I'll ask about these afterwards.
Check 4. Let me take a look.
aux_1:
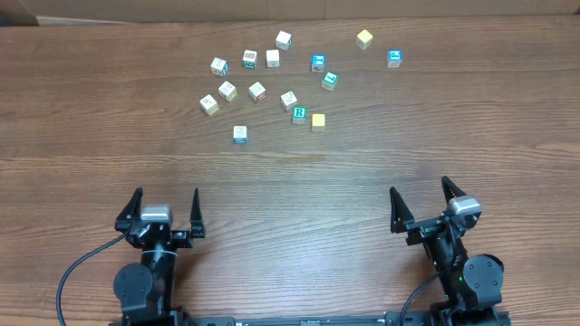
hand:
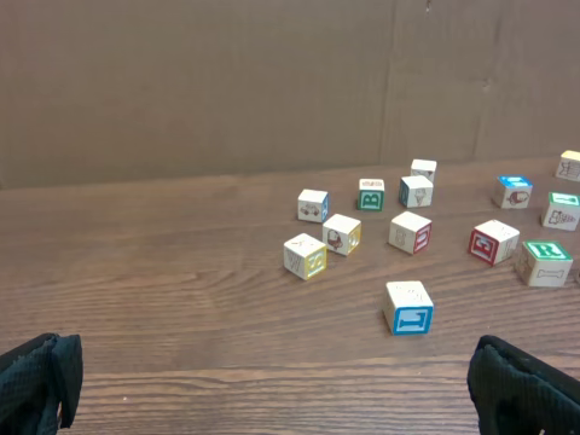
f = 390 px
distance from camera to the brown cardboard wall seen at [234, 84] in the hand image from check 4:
580 millimeters
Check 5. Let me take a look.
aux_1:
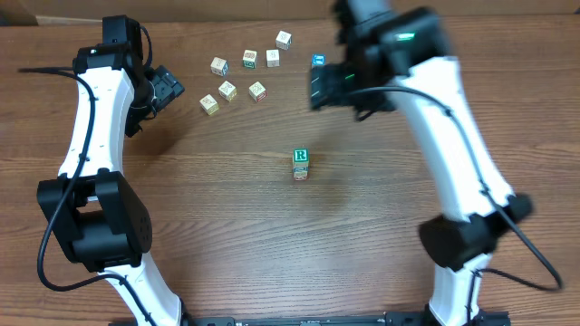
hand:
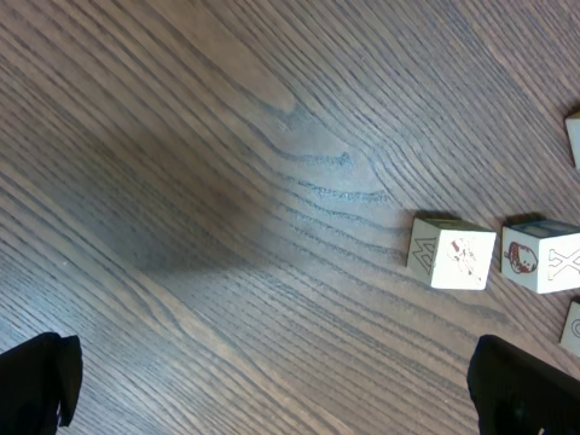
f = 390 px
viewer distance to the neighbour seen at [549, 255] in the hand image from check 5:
213 millimeters
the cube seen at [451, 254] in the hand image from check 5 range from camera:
203 millimeters
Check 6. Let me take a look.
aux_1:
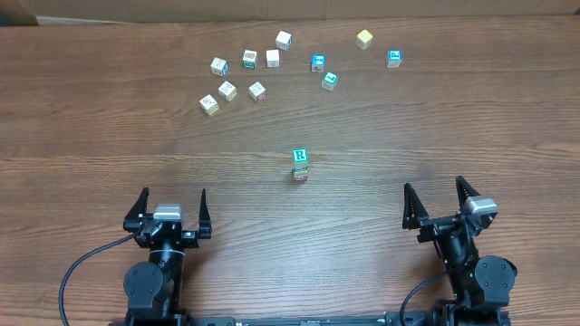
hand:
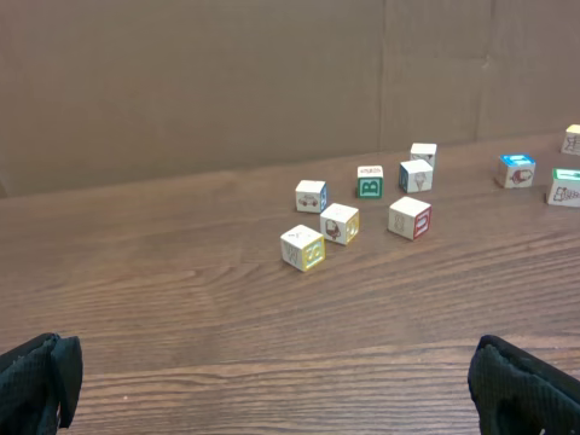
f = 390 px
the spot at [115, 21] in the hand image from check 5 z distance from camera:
181 millimeters
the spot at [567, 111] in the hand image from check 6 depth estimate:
609 millimeters
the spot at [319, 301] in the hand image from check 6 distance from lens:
348 millimeters
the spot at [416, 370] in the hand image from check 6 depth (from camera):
280 millimeters
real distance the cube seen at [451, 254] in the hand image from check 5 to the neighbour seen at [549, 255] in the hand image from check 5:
54 millimeters
